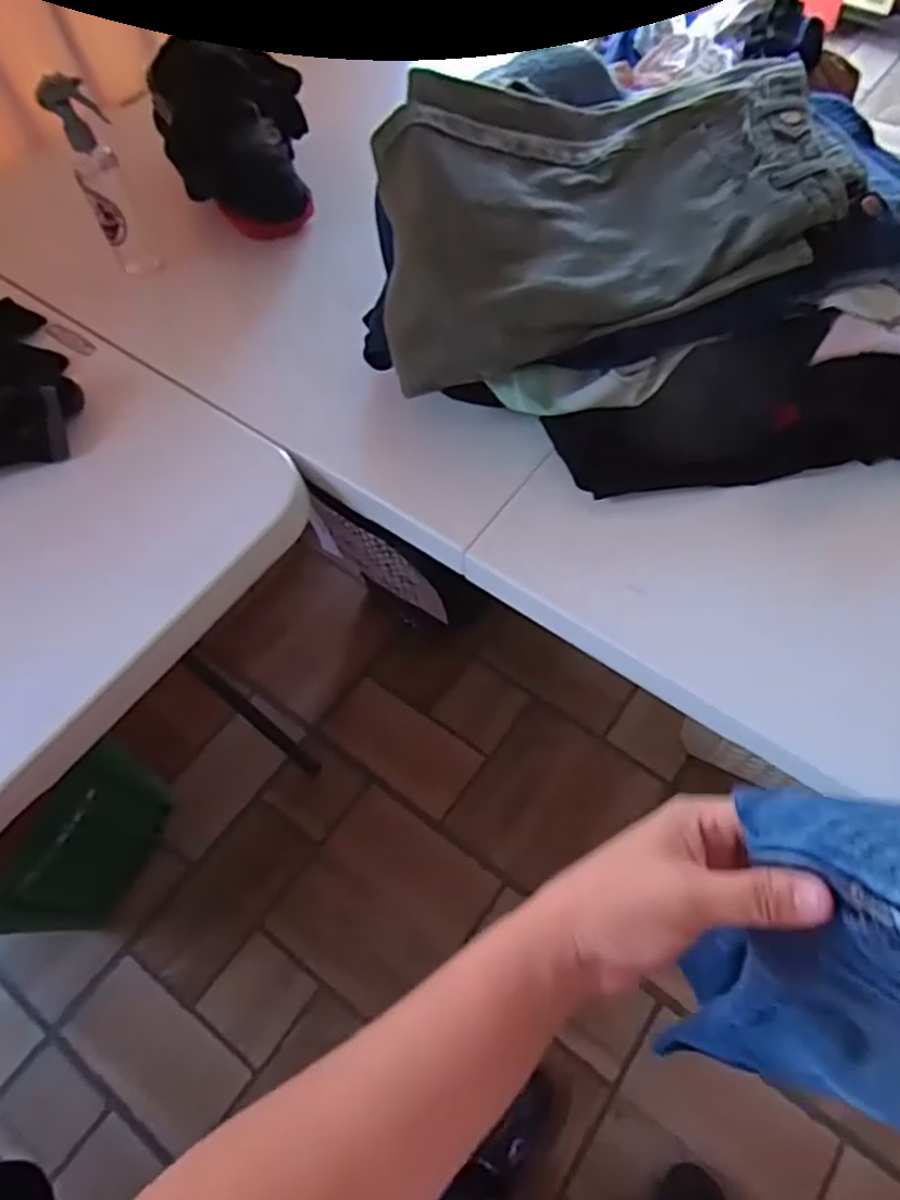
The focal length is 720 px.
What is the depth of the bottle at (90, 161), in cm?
80.4
